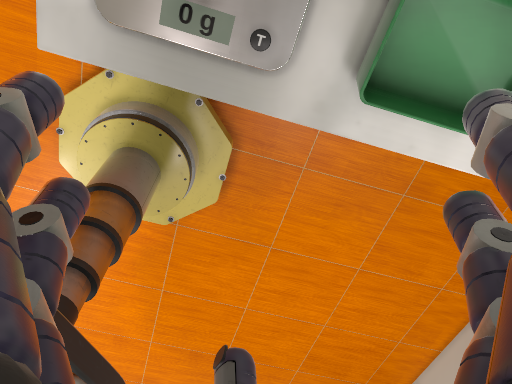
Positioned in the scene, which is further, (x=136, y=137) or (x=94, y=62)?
(x=136, y=137)

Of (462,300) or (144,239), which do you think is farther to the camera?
(462,300)

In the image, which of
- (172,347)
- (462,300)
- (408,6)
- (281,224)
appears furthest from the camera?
(172,347)

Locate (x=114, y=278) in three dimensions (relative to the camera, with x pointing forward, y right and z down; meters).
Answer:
(1.669, -0.622, 0.380)

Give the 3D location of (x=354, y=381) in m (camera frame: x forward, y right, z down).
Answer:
(2.037, 0.529, 1.017)

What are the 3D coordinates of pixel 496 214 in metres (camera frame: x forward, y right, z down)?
(0.192, 0.122, 0.011)

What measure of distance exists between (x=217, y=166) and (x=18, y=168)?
1.17 metres

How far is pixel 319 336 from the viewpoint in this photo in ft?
6.04

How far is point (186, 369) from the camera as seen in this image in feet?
6.64

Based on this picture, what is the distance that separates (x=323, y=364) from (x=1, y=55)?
1906 millimetres

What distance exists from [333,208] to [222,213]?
423 millimetres

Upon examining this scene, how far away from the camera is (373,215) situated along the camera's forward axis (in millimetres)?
1443

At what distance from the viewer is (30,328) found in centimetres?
7.2

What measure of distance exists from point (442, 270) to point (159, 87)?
132.3 cm

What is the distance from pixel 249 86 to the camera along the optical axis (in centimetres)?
36.1

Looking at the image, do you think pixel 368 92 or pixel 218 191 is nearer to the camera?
pixel 368 92

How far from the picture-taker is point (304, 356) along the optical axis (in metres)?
1.93

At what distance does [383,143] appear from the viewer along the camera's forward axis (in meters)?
0.39

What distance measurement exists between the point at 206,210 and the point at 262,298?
52.9 centimetres

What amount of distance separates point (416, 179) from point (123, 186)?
38.88 inches

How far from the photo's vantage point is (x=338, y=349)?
1892mm

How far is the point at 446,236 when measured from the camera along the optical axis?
148.7cm

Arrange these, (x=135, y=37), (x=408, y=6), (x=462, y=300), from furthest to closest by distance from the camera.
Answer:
(x=462, y=300)
(x=135, y=37)
(x=408, y=6)
